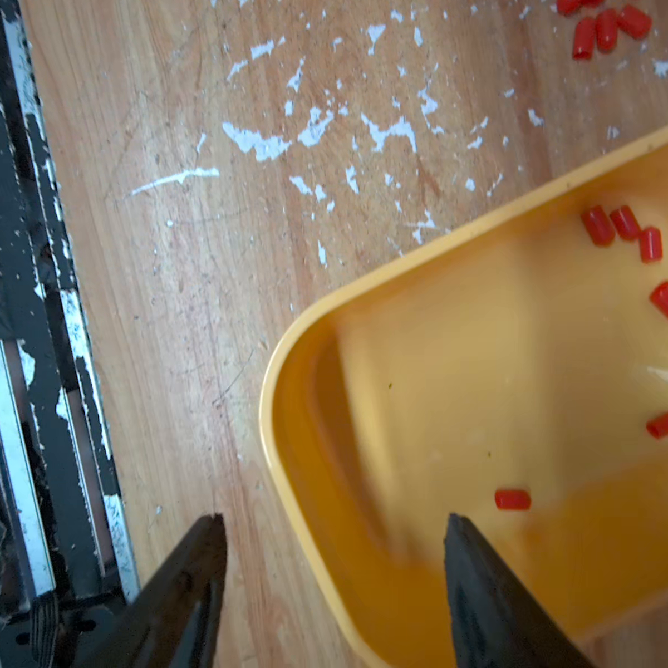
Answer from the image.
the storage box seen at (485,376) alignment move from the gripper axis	Right 7.9 cm, down 3.0 cm.
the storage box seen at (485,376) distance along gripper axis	11.8 cm.
